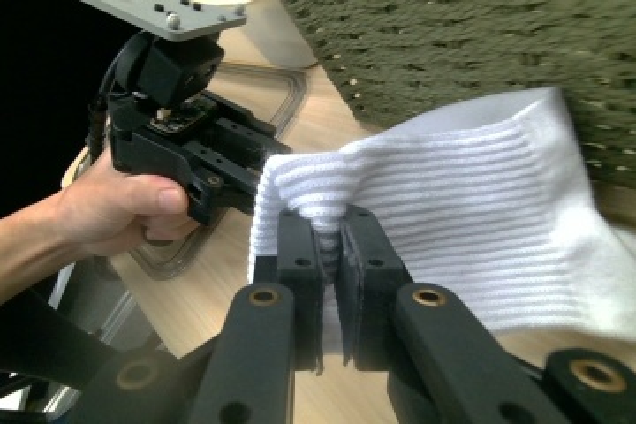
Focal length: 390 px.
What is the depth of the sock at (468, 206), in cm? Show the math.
Actual size ≈ 9.1 cm
Edges: (258, 195), (597, 214)
Size in the image = sqrt((597 - 258)^2 + (214 - 195)^2) = 340 px
Depth = focal length * actual size / size in the image = 390 * 9.1 / 340 = 10.4 cm
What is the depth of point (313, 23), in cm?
19.3
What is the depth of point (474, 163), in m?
0.10
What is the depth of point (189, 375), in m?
0.06
